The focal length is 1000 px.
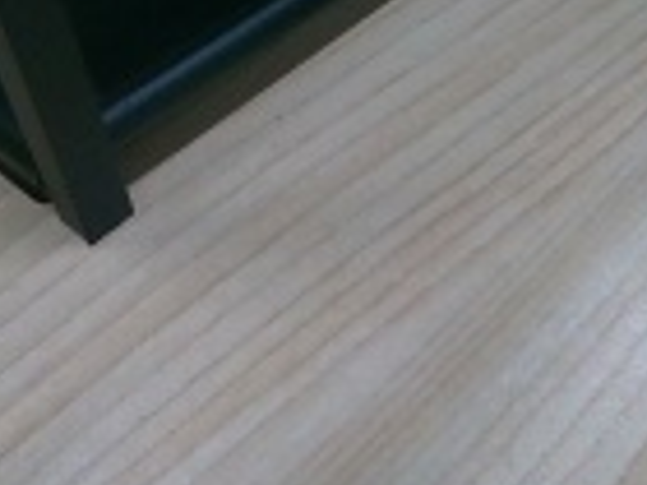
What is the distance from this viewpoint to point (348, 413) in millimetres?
187

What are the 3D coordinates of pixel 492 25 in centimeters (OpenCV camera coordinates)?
(4.1, -5.4, 26.2)

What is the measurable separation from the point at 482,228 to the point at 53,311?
0.09 meters

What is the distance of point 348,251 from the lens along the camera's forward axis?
8.47 inches

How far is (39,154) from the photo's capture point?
21.5cm

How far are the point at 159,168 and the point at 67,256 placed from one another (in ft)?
0.11

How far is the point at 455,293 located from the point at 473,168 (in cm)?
3.6

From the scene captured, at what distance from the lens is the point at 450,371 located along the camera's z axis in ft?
0.63

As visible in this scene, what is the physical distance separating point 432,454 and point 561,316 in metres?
0.04

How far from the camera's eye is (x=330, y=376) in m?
0.19

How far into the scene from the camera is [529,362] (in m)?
0.19

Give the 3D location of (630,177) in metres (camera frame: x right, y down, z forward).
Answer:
(0.064, -0.013, 0.222)

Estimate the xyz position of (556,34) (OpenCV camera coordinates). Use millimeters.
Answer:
(56, -51, 257)

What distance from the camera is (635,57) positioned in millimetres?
248

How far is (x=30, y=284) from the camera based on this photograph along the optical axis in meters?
0.22

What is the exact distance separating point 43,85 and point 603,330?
12.0 cm

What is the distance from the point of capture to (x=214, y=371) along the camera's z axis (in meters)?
0.20

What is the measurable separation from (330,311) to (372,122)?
58 millimetres
